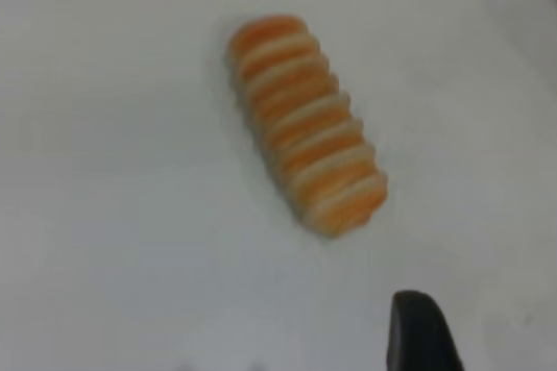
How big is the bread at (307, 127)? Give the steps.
Physical span: about 12.9 cm
Edges: (257, 21), (355, 226)
Apparent span = sqrt((355 - 257)^2 + (226 - 21)^2) = 227 px
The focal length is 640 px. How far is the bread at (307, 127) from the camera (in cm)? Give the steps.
Depth = focal length * physical span / apparent span = 640 * 12.9 / 227 = 36.4 cm
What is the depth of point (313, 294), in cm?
35.5
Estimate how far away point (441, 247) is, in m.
0.381
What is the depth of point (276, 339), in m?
0.342
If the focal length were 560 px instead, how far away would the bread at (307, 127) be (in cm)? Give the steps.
Depth = focal length * physical span / apparent span = 560 * 12.9 / 227 = 31.8 cm
